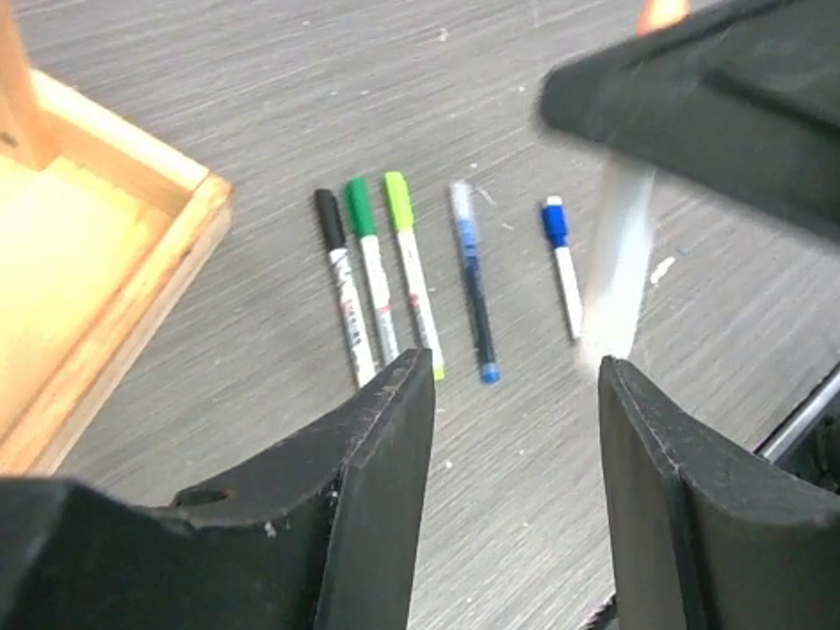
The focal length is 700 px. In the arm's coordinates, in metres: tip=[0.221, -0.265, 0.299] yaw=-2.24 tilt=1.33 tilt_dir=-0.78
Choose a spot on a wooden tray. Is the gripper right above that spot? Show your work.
Wooden tray: at (86, 223)
Where the gripper would land: (307, 509)
Error right in the picture ≈ -0.139 m
Error up in the picture ≈ 0.141 m
Picture right, in the arm's axes = (cos(yaw), sin(yaw)) = (cos(-2.24), sin(-2.24)) = (-0.620, -0.784)
Picture up, in the arm's axes = (-sin(yaw), cos(yaw)) = (0.784, -0.620)
Move = error right × picture right + error up × picture up = -0.139 × (-0.620, -0.784) + 0.141 × (0.784, -0.620) = (0.197, 0.022) m
Goal = tip + move = (0.221, -0.265) + (0.197, 0.022) = (0.418, -0.243) m
Distance to move = √(0.197² + 0.022²) = 0.198 m
Lined up (within 0.02 m)? 0.198 ≥ 0.02, so no
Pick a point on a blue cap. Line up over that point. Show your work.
Blue cap: at (556, 230)
Where the gripper would land: (307, 509)
Error right in the picture ≈ 0.147 m
Error up in the picture ≈ 0.200 m
Picture right, in the arm's axes = (cos(yaw), sin(yaw)) = (cos(-2.24), sin(-2.24)) = (-0.620, -0.784)
Picture up, in the arm's axes = (-sin(yaw), cos(yaw)) = (0.784, -0.620)
Move = error right × picture right + error up × picture up = 0.147 × (-0.620, -0.784) + 0.200 × (0.784, -0.620) = (0.066, -0.239) m
Goal = tip + move = (0.221, -0.265) + (0.066, -0.239) = (0.287, -0.504) m
Distance to move = √(0.066² + (-0.239)²) = 0.248 m
Lined up before moving (within 0.02 m)? 0.248 ≥ 0.02, so no
